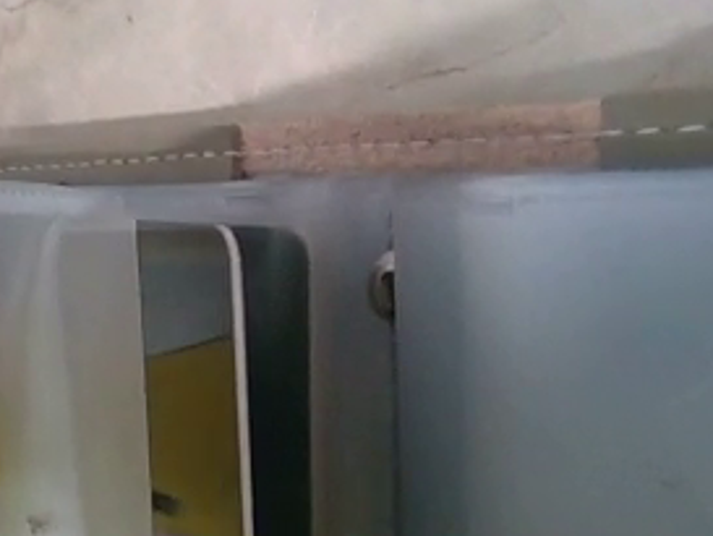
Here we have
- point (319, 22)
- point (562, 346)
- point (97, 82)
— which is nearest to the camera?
point (562, 346)

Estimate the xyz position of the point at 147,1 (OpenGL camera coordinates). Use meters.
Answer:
(-0.024, 0.031, -0.120)

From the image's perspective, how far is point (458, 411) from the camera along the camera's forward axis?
92 mm

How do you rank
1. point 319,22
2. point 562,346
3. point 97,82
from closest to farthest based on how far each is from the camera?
point 562,346
point 319,22
point 97,82

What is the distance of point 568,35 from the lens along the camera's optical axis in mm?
90

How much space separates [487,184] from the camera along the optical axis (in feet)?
0.296

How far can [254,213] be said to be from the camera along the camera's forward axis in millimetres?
111

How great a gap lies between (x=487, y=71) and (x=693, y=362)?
0.103 feet

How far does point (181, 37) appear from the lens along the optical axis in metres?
0.118

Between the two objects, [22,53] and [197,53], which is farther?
[22,53]

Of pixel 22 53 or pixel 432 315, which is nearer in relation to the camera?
pixel 432 315

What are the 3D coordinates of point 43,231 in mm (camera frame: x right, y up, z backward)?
(-40, 5, -128)

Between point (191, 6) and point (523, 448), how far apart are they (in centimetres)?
6.1

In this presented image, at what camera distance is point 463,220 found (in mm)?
91

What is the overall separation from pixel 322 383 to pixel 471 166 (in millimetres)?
28

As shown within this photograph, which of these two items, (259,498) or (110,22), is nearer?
(259,498)

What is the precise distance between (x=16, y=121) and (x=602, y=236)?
87mm

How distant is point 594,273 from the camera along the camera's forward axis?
0.272 ft

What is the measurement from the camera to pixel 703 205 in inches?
3.08

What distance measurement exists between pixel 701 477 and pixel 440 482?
0.023 metres

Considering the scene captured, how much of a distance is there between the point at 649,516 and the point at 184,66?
0.069 meters

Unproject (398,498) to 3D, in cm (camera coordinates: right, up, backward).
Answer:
(0.4, -2.3, -10.0)

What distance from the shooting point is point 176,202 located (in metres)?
0.118
